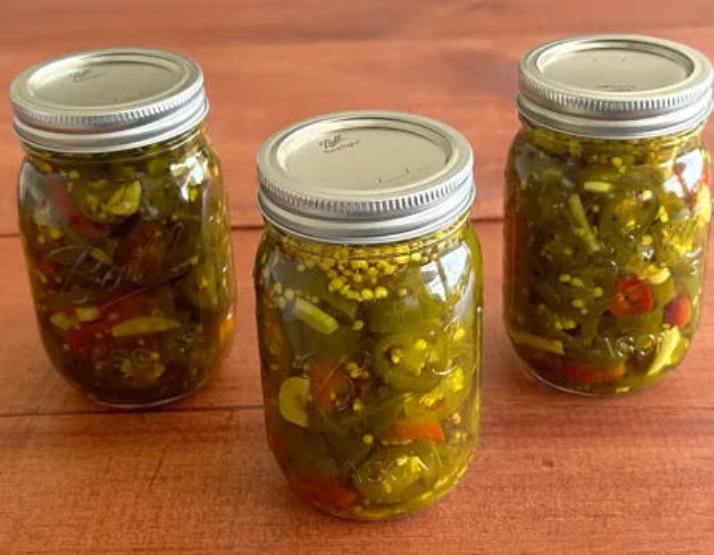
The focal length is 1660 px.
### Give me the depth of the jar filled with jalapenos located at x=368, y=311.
Approximately 21.9 in.

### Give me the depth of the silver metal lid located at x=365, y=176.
Approximately 22.1 in.

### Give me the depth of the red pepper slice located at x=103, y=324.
Approximately 25.0 in.

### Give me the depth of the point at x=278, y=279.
Approximately 22.5 in.

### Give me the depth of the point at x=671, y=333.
Approximately 25.6 in.

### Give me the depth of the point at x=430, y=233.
Approximately 21.9 in.

